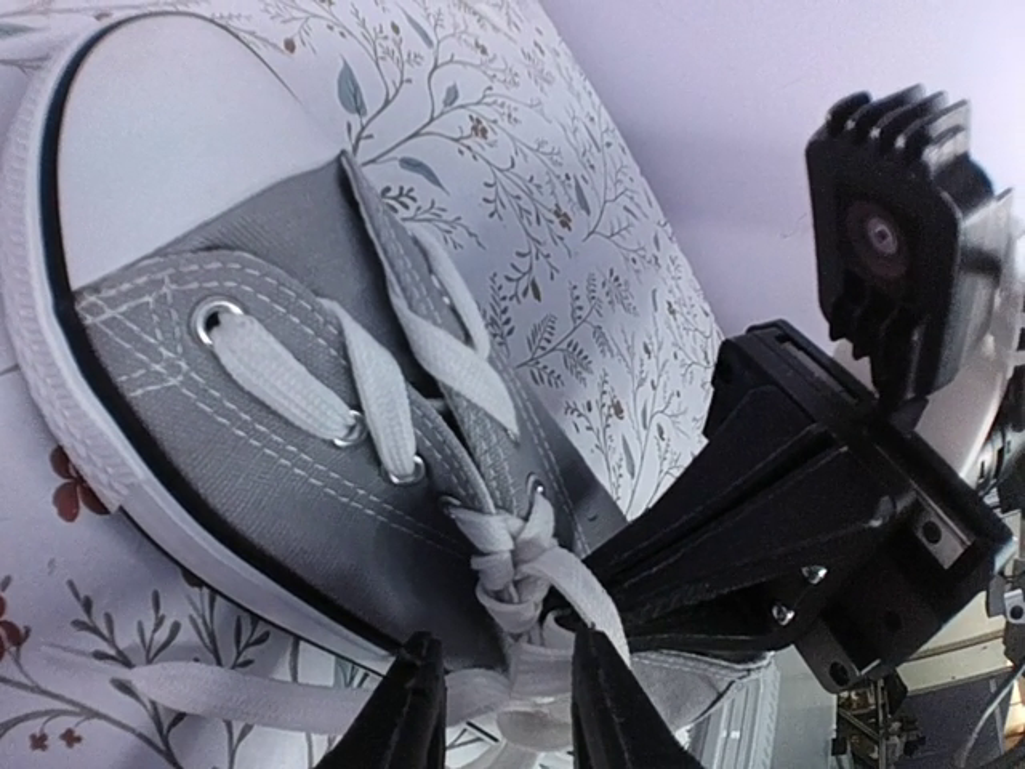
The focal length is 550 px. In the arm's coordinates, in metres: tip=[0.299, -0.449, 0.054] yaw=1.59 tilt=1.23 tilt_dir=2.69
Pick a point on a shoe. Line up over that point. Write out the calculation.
Shoe: pixel (261, 364)
Going straight down, the gripper lands at: (353, 652)
Gap right in the picture ≈ -0.054 m
Gap up in the picture ≈ 0.041 m
Picture right, in the arm's axes = (cos(yaw), sin(yaw)) = (cos(1.59), sin(1.59)) = (-0.019, 1.000)
Picture up, in the arm's axes = (-sin(yaw), cos(yaw)) = (-1.000, -0.019)
Move = gap right × picture right + gap up × picture up = -0.054 × (-0.019, 1.000) + 0.041 × (-1.000, -0.019) = (-0.040, -0.055) m
New position = tip + move = (0.299, -0.449) + (-0.040, -0.055) = (0.259, -0.504) m
Distance to move = √((-0.040)² + (-0.055)²) = 0.068 m
Lined up already (within 0.02 m)? 0.068 ≥ 0.02, so no
